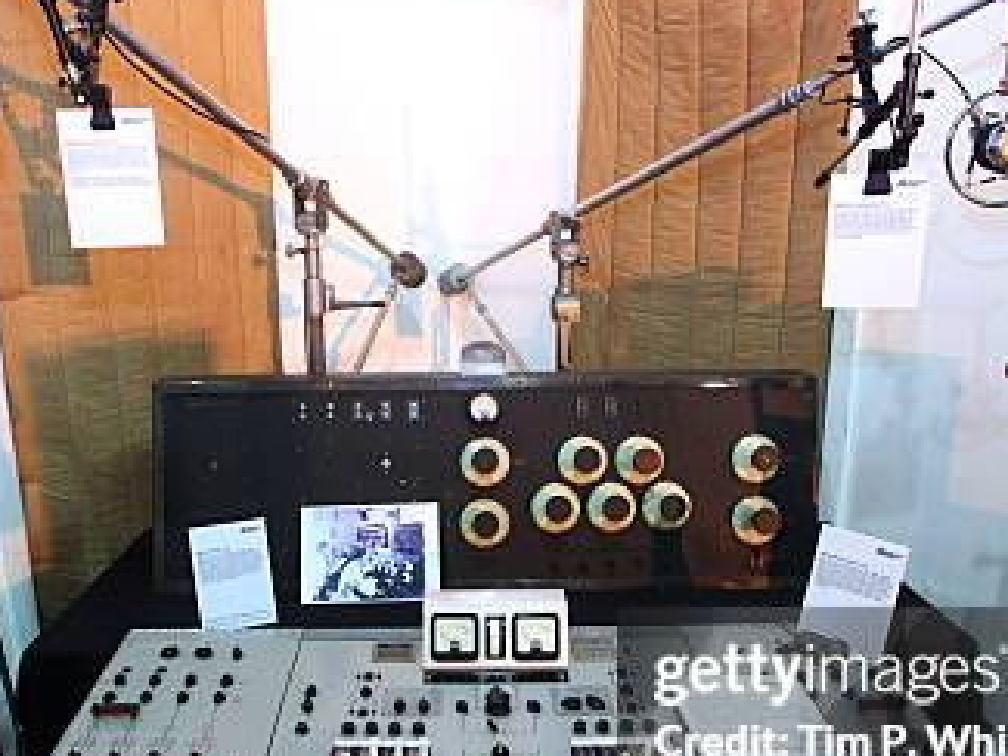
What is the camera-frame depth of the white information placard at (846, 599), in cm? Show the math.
Edges: (882, 539), (850, 654)
Real size across the line of sight ≈ 16.4 cm
Size in pixels = √((882 - 850)² + (654 - 539)²) = 119 px
Focal length ≈ 930 px
Distance = focal length · real size / size in pixels = 930 · 16.4 / 119 = 128.2 cm
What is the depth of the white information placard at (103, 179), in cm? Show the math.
Edges: (116, 108), (116, 250)
Real size across the line of sight ≈ 20.4 cm
Size in pixels = 250 - 108 = 142 px
Distance = focal length · real size / size in pixels = 930 · 20.4 / 142 = 133.6 cm
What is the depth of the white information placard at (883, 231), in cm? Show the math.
Edges: (860, 172), (860, 310)
Real size across the line of sight ≈ 19.3 cm
Size in pixels = 310 - 172 = 138 px
Distance = focal length · real size / size in pixels = 930 · 19.3 / 138 = 130.1 cm
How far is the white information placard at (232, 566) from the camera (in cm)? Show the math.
Edges: (225, 522), (239, 629)
Real size across the line of sight ≈ 16.7 cm
Size in pixels = √((239 - 225)² + (629 - 522)²) = 108 px
Distance = focal length · real size / size in pixels = 930 · 16.7 / 108 = 143.8 cm
